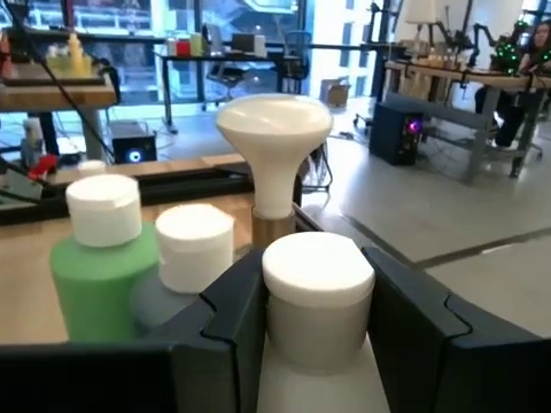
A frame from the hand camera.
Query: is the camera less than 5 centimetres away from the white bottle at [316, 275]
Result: no
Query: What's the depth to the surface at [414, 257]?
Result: 198.0 centimetres
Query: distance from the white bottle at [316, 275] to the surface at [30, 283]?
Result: 36.7 centimetres
